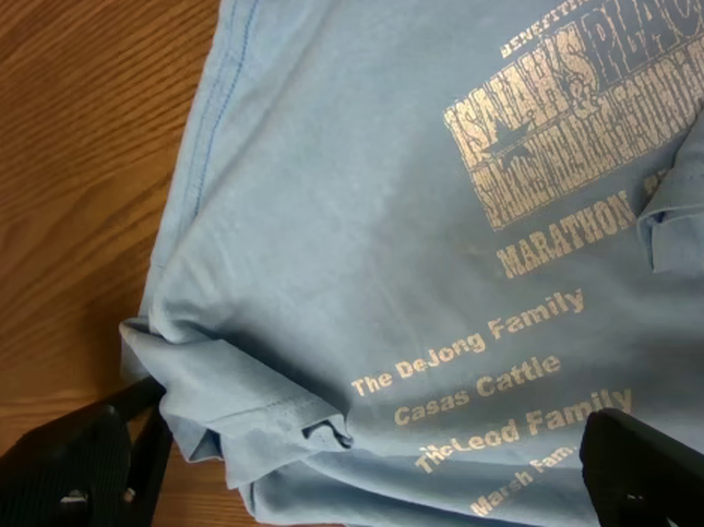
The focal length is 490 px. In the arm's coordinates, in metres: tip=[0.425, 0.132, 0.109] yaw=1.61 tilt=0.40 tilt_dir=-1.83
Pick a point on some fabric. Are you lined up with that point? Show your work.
Fabric: at (497, 240)
Going straight down, the gripper lands at: (464, 258)
Offset right in the picture: about 0.012 m
Offset up in the picture: about 0.010 m
Picture right, in the arm's axes = (cos(yaw), sin(yaw)) = (cos(1.61), sin(1.61)) = (-0.039, 0.999)
Picture up, in the arm's axes = (-sin(yaw), cos(yaw)) = (-0.999, -0.039)
Move = offset right * picture right + offset up * picture up = 0.012 * (-0.039, 0.999) + 0.010 * (-0.999, -0.039) = (-0.010, 0.012) m
Target = tip + move = (0.425, 0.132) + (-0.010, 0.012) = (0.415, 0.144) m
Length of the move = sqrt((-0.010)^2 + 0.012^2) = 0.016 m
Lined up (within 0.02 m)? 0.016 < 0.02, so yes
